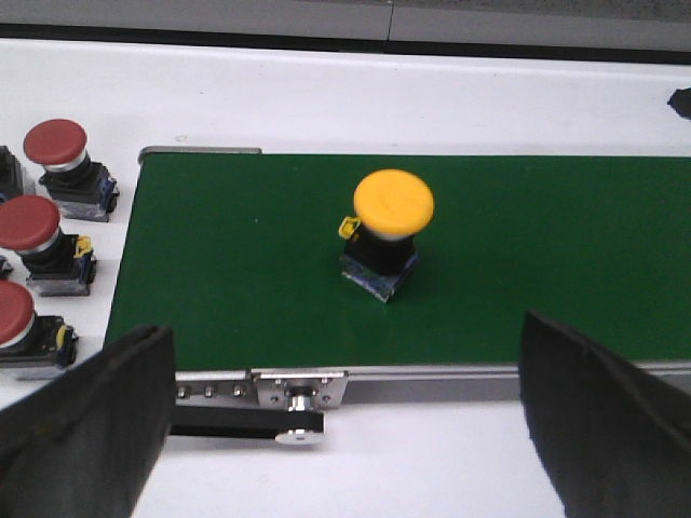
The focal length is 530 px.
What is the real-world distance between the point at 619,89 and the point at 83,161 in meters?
0.472

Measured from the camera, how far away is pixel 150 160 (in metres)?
0.343

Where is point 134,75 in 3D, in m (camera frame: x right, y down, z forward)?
(-0.190, -0.144, 0.479)

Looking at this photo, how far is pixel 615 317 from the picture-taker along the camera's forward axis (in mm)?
305

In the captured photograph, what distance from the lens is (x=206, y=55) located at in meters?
0.499

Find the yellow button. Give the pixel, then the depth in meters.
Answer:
[388, 228], 0.247 meters

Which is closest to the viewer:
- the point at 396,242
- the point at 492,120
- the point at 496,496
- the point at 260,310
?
the point at 396,242

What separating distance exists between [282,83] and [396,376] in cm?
30.5

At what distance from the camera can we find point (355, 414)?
335 millimetres

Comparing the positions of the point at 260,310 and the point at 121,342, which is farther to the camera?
the point at 260,310

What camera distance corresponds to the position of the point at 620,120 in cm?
48.9

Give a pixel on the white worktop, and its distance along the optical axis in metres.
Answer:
(432, 87), 0.496 metres

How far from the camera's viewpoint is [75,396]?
2.96 inches

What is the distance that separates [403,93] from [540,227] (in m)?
0.212

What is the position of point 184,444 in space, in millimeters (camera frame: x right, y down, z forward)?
(-97, 125, 320)

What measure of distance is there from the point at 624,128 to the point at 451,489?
1.160 ft

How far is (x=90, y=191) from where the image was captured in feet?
1.202

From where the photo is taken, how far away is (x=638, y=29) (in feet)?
1.672

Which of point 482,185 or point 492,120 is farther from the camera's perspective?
point 492,120
